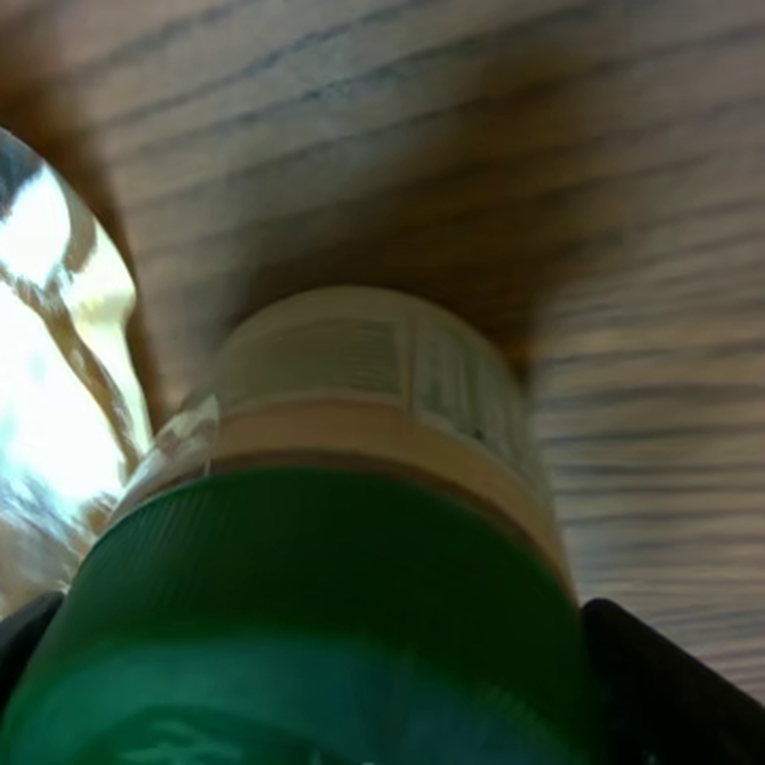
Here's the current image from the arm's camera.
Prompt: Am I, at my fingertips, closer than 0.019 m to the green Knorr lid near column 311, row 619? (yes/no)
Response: No

